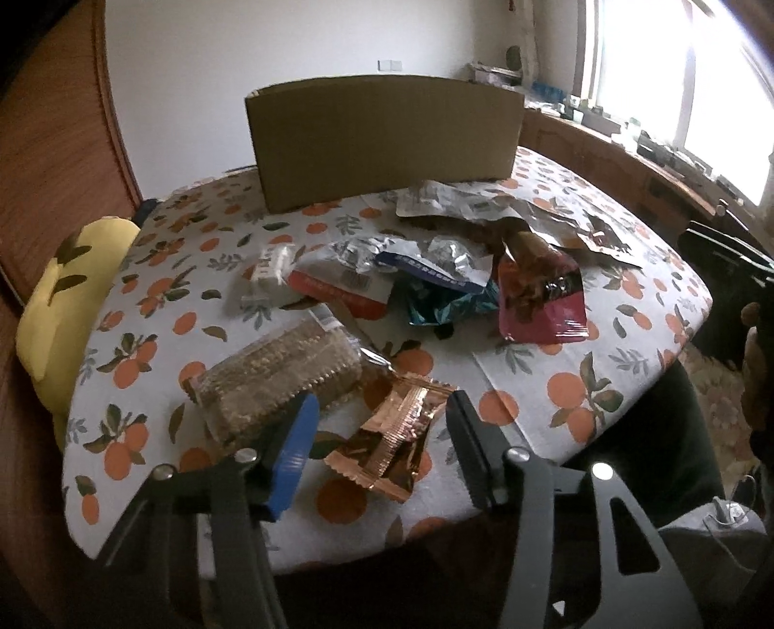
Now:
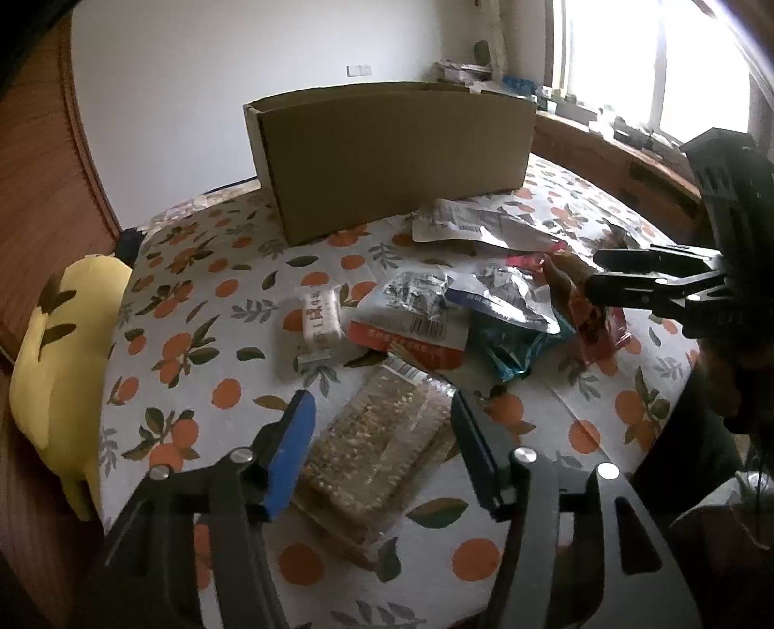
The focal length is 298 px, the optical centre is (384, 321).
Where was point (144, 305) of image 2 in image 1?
[143, 256]
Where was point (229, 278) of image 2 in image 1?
[213, 237]
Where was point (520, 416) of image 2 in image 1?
[427, 372]
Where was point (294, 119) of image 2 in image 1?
[275, 103]
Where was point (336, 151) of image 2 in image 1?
[312, 131]
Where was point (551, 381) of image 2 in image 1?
[474, 346]
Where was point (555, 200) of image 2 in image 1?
[542, 192]
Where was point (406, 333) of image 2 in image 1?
[337, 283]
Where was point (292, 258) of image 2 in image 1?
[268, 223]
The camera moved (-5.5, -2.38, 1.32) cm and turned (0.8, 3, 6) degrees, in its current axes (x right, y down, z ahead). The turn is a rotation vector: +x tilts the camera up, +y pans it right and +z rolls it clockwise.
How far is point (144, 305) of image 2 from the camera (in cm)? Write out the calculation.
Same point in image 1: (143, 256)
Lens distortion: too large to triangulate
Depth ≈ 21.2 cm
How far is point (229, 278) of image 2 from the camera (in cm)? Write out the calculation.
Same point in image 1: (213, 237)
Lens distortion: too large to triangulate
Depth ≈ 22.7 cm
